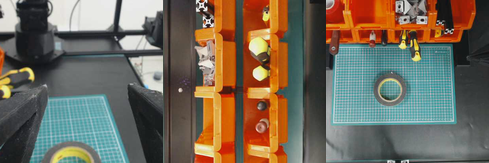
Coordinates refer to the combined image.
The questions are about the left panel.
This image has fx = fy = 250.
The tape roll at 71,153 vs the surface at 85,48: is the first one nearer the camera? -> Yes
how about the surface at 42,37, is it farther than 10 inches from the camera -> Yes
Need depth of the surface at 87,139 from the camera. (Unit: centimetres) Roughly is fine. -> 57 centimetres
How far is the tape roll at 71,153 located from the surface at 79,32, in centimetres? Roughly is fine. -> 56 centimetres
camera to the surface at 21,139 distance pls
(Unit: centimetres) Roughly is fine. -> 13 centimetres
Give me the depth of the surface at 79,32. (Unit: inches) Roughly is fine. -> 38 inches
